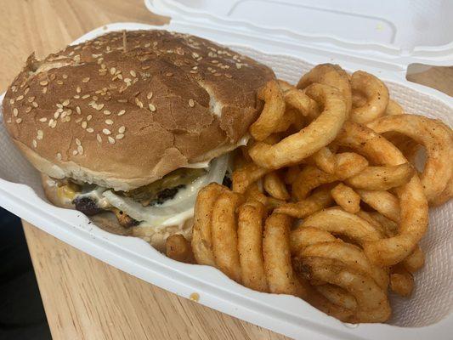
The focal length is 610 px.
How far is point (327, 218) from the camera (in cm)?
23.8
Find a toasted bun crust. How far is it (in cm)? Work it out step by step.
Position in the image: (131, 107)
Edges: (6, 125), (274, 76)
Span in the image = √((274 - 6)² + (125 - 76)²) = 272 px
True span ≈ 11.3 cm
Distance = focal length · true span / span in the image = 610 · 11.3 / 272 = 25.3 cm
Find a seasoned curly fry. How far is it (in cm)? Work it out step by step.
Position in the image: (307, 133)
Edges: (263, 167), (343, 99)
Span in the image = √((343 - 263)² + (167 - 99)²) = 105 px
True span ≈ 4.1 cm
Distance = focal length · true span / span in the image = 610 · 4.1 / 105 = 23.8 cm
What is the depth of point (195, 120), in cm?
24.9
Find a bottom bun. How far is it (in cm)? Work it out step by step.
Position in the image: (114, 224)
Edges: (44, 192), (189, 240)
Span in the image = √((189 - 44)² + (240 - 192)²) = 153 px
True span ≈ 6.6 cm
Distance = focal length · true span / span in the image = 610 · 6.6 / 153 = 26.3 cm
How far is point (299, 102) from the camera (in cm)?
25.2
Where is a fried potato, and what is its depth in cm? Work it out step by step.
Position in the image: (404, 194)
Edges: (366, 127), (409, 253)
Span in the image = √((409 - 366)² + (253 - 127)²) = 133 px
True span ≈ 5.1 cm
Distance = focal length · true span / span in the image = 610 · 5.1 / 133 = 23.4 cm
